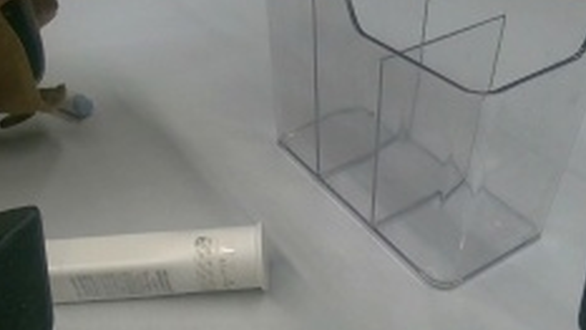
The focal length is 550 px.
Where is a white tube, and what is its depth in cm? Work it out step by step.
Location: (114, 268)
Edges: (153, 232), (158, 292)
Apparent span = √((158 - 153)² + (292 - 232)²) = 60 px
Real span ≈ 2.3 cm
Distance = focal length × real span / apparent span = 550 × 2.3 / 60 = 21.1 cm
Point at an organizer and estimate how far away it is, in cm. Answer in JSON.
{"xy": [443, 167], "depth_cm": 17.9}
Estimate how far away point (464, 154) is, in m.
0.168
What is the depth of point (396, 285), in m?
0.212
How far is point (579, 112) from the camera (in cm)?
18.3
